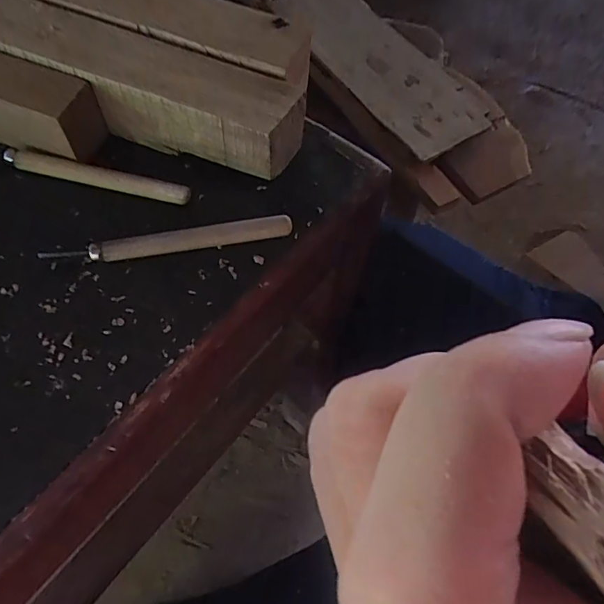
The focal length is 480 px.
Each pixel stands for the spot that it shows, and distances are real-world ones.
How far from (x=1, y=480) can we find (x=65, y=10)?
0.257m

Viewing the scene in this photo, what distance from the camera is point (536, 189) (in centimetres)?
125.8

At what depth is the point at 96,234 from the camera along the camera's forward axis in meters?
0.268

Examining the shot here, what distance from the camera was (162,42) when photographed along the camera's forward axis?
0.276 metres

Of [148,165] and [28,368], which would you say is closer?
[28,368]

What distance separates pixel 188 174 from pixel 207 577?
75.5 centimetres

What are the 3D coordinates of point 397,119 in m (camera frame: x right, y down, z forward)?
(0.124, -0.237, 0.618)

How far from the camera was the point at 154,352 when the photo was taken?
241 mm

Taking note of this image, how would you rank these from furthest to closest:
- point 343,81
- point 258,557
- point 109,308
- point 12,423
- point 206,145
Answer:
point 258,557 → point 343,81 → point 206,145 → point 109,308 → point 12,423

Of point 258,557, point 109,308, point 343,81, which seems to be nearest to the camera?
point 109,308

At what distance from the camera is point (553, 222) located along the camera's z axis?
1265 millimetres

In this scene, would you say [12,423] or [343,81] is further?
[343,81]

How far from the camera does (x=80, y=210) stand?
272 millimetres

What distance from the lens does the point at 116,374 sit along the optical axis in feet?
0.765

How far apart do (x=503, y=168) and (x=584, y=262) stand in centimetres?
66.1

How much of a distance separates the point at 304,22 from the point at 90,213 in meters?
0.579

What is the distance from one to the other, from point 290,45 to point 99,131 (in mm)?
123

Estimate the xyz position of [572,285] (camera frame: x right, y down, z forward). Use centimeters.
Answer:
(64.5, -4.0, 114.7)

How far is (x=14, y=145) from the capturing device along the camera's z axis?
28.7 centimetres

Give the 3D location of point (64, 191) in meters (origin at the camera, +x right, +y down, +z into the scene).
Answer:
(-0.136, -0.064, 0.275)

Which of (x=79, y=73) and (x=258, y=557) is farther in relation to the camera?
(x=258, y=557)

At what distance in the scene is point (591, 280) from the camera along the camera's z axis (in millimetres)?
1147

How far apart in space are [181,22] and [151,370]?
20.2 cm
